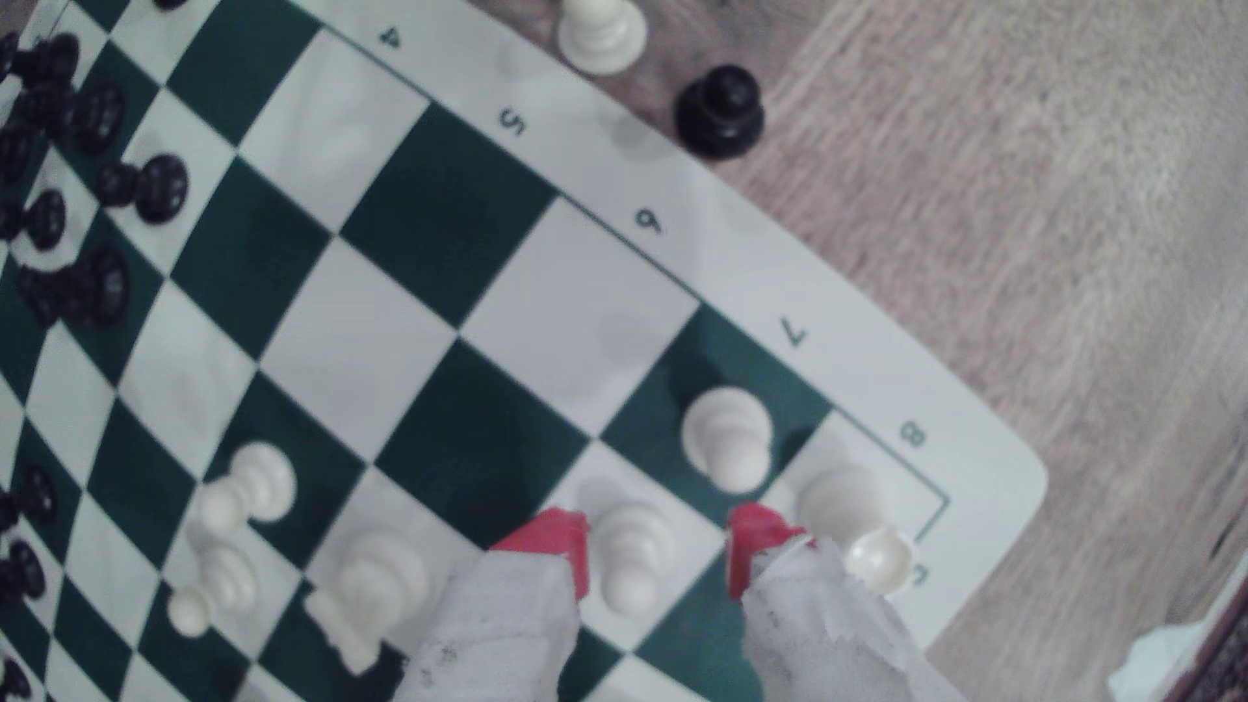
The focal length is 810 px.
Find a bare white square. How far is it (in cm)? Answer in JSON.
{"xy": [587, 303], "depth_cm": 16.7}
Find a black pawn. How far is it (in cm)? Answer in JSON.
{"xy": [719, 110], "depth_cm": 13.7}
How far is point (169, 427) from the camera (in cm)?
17.1
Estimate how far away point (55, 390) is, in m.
0.17
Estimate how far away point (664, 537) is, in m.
0.17
